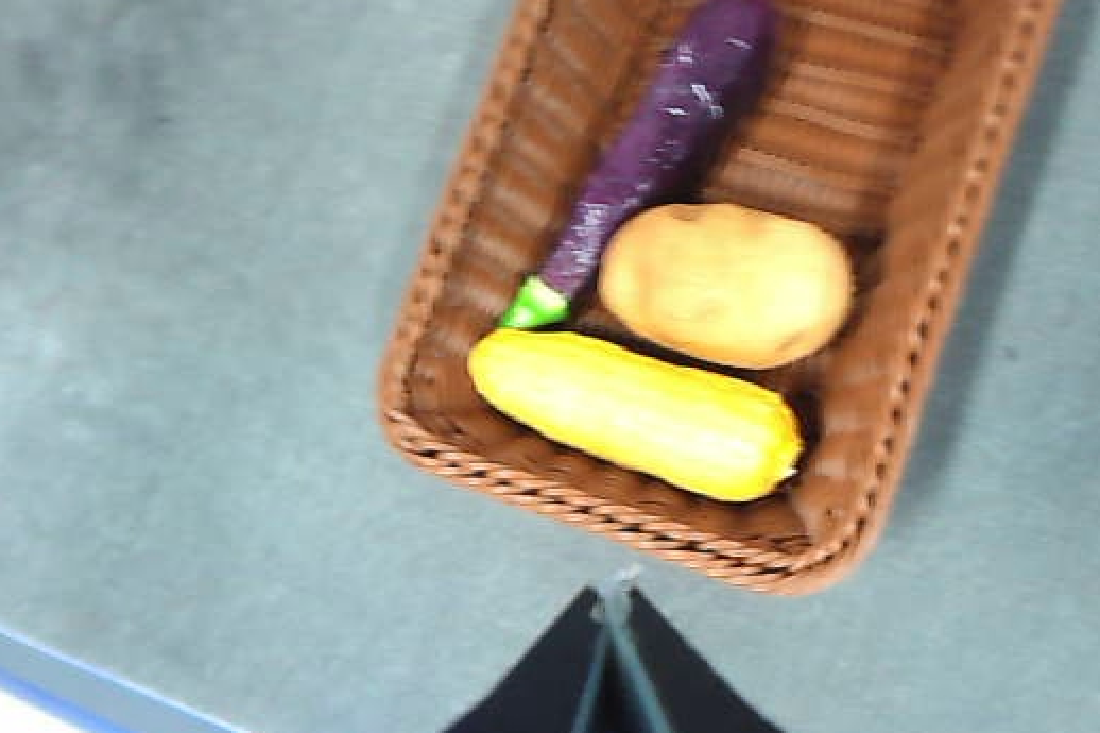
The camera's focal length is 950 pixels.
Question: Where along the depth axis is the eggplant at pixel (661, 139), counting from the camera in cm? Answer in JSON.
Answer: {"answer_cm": 37}

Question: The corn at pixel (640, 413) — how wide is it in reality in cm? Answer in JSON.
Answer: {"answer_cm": 4}

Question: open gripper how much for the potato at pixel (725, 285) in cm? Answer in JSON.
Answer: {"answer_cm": 6}

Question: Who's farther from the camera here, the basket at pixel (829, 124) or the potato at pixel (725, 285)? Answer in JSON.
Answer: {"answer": "basket"}

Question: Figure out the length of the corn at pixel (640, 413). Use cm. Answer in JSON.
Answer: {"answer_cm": 13}

